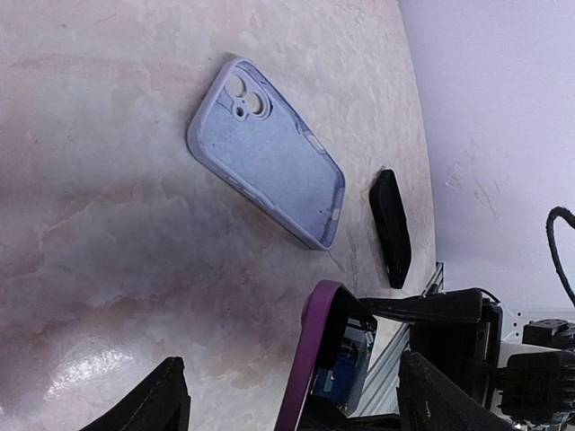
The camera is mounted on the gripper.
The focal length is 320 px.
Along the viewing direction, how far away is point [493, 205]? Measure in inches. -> 24.8
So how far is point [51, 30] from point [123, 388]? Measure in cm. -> 16.7
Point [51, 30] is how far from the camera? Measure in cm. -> 9.5
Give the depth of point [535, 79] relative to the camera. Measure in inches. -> 20.2
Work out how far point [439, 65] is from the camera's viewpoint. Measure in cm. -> 64.4
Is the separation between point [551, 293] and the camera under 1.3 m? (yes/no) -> Yes.
